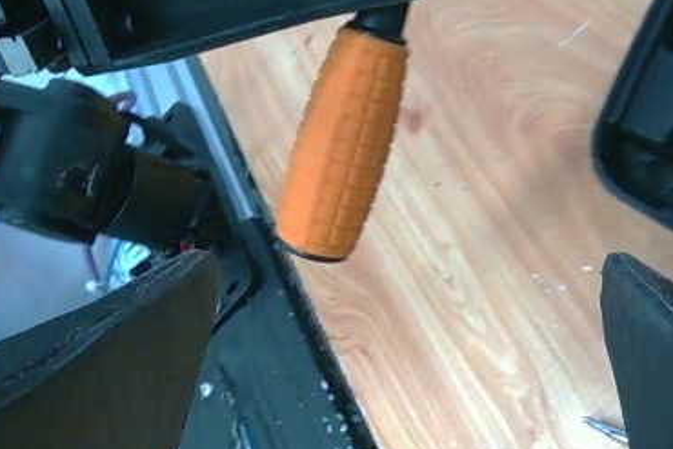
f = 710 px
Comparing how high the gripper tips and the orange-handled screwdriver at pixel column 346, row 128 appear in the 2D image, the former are lower.
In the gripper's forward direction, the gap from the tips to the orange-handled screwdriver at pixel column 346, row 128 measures 46 mm.
